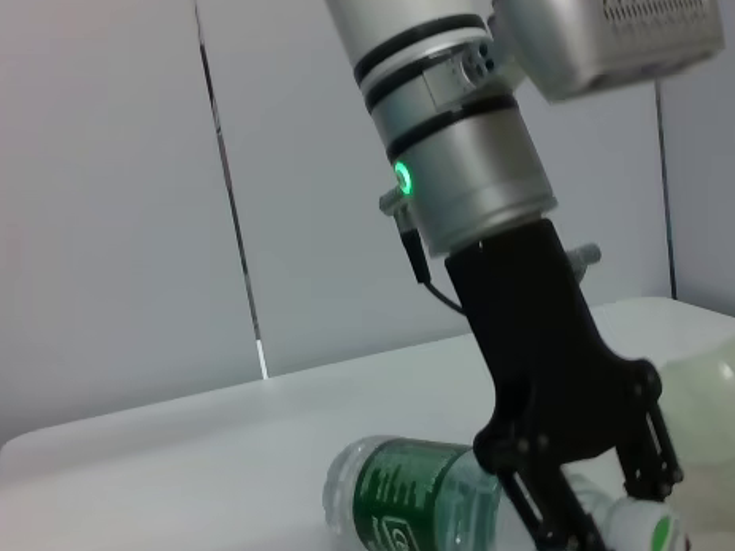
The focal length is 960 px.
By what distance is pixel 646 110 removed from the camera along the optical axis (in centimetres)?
89.7

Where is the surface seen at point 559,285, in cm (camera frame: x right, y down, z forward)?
(7.3, 0.4, 36.0)

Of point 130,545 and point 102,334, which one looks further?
point 102,334

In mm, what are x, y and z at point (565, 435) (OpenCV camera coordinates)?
(73, 59, 351)

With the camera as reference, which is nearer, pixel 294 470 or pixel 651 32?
pixel 651 32

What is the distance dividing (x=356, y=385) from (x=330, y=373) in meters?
0.049

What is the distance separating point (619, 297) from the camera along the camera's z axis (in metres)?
0.927

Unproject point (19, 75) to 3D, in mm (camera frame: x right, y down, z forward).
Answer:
(-271, -156, 784)

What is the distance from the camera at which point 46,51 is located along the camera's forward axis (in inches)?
30.88

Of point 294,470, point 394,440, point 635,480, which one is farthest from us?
point 294,470

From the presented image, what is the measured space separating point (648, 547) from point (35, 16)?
0.636m

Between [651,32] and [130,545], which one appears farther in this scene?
[130,545]

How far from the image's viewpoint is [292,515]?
0.555m

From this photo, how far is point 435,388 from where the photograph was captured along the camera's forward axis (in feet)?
2.445

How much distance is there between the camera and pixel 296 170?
0.843 meters

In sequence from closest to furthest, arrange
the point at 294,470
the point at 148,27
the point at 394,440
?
1. the point at 394,440
2. the point at 294,470
3. the point at 148,27

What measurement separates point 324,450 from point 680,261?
0.447m

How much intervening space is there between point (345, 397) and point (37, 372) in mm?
267

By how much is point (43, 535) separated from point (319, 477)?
6.55 inches

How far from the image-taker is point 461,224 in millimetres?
361

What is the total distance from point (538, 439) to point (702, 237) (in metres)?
0.587

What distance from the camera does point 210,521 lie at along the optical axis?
1.858ft

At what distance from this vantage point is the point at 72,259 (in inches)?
32.16
